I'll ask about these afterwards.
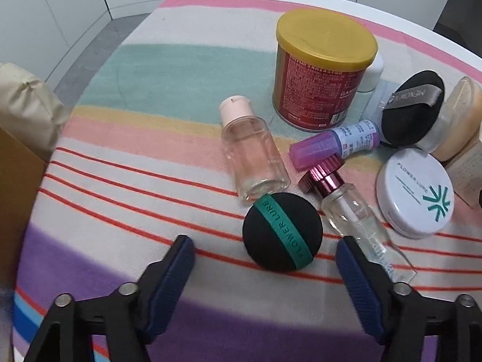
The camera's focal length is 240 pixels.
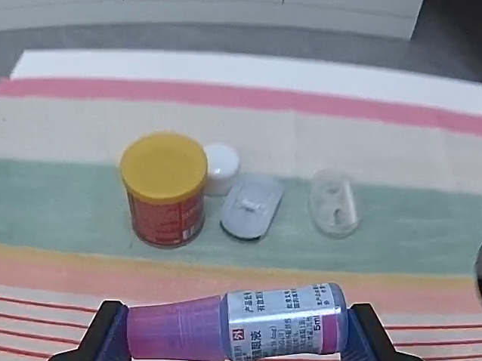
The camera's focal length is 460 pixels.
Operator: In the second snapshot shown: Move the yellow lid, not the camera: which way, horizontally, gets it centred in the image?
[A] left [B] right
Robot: [B] right
